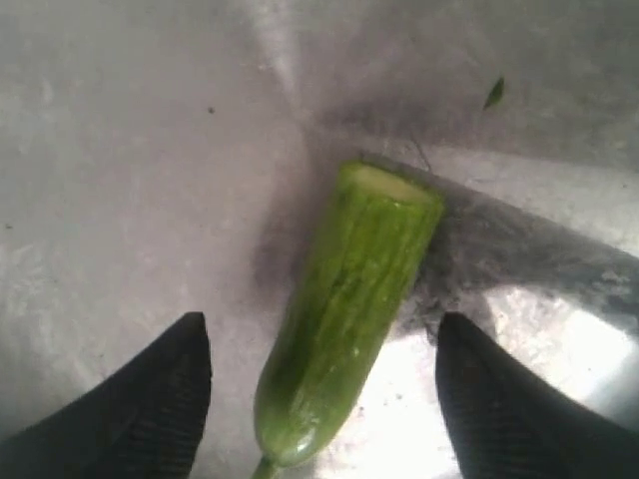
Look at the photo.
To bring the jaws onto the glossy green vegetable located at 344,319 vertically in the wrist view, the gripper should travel 12 mm up.
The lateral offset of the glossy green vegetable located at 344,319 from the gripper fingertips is 4 mm right.
